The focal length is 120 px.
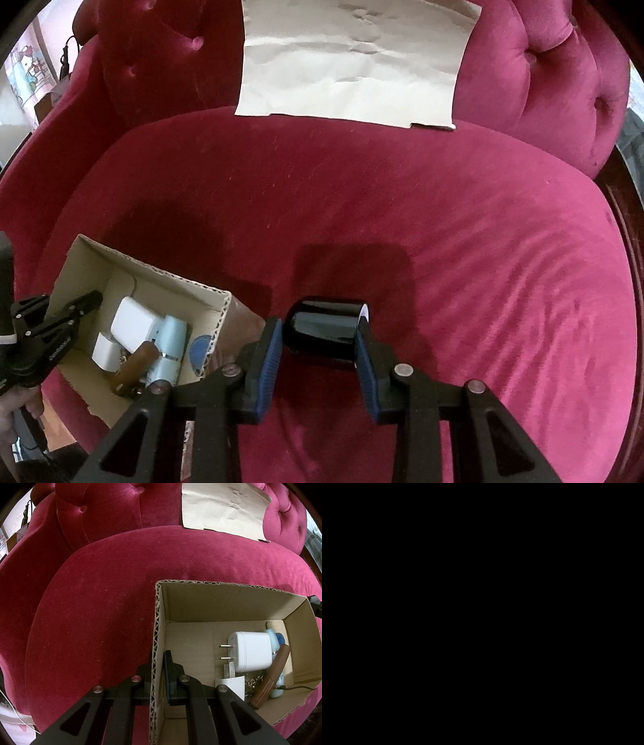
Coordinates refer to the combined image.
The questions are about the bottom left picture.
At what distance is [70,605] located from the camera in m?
0.18

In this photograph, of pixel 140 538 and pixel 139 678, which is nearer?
pixel 139 678

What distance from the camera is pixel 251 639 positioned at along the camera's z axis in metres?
0.10

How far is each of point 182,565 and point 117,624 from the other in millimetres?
140

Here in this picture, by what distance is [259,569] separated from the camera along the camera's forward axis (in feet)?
0.58

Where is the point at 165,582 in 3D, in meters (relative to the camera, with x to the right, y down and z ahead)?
(0.005, -0.030, 0.092)

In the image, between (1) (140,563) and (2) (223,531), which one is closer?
(1) (140,563)

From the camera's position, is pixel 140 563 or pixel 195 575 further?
pixel 140 563

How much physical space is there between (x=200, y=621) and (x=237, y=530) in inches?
13.32

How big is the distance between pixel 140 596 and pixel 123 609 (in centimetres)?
2.9

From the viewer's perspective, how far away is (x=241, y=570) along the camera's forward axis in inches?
7.02

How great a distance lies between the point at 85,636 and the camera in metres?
0.15

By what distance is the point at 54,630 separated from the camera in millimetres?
164

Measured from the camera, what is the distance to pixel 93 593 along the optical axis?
0.19 metres

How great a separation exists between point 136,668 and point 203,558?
0.21m

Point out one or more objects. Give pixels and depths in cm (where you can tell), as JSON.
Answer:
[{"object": "cardboard box", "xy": [225, 596], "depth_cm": 9.9}, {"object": "brown handle", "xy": [269, 678]}, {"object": "white plug adapter", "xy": [254, 650], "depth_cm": 9.8}]

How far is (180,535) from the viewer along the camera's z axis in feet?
0.78

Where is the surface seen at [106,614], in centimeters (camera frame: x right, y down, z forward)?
(-7.3, -1.0, 16.4)
